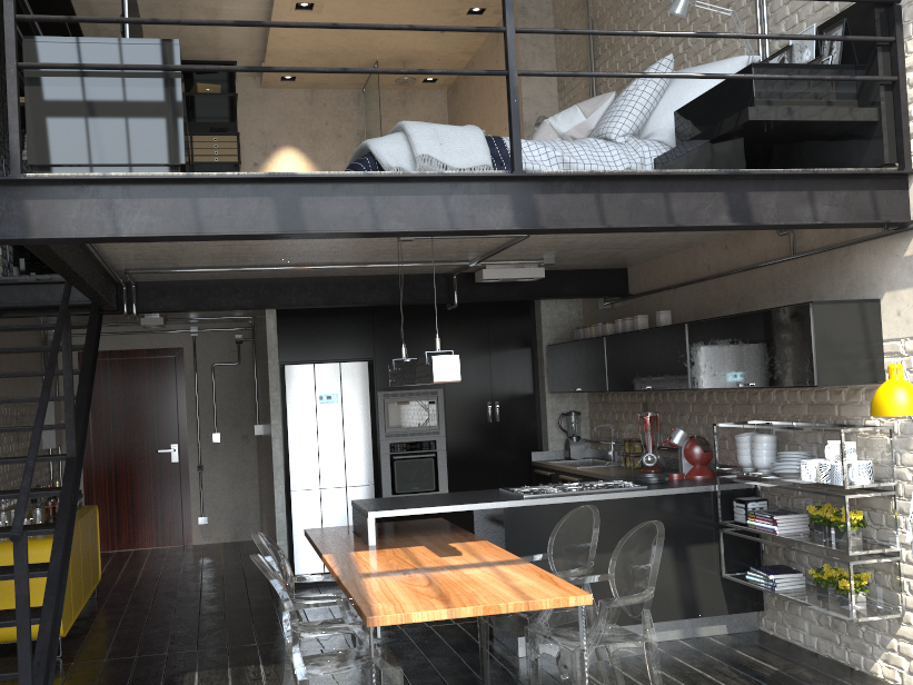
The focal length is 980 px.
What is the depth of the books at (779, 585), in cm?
559.7
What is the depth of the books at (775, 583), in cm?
559.6
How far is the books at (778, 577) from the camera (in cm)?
559.8
